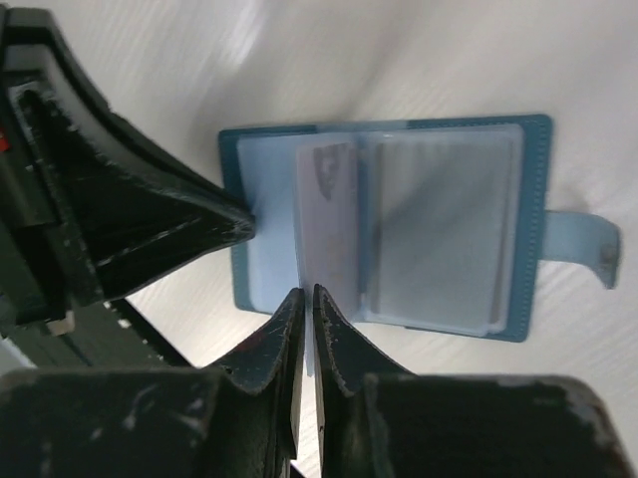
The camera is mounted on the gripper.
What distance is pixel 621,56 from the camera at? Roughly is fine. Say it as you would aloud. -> Fourteen centimetres.
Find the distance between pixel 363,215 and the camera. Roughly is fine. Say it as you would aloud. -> Nineteen centimetres.
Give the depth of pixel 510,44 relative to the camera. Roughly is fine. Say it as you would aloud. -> Fifteen centimetres.
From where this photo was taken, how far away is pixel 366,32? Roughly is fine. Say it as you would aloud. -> Seventeen centimetres.
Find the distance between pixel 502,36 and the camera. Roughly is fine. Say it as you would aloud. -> Fifteen centimetres.
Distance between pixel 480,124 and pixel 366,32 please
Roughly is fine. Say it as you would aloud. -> Six centimetres.
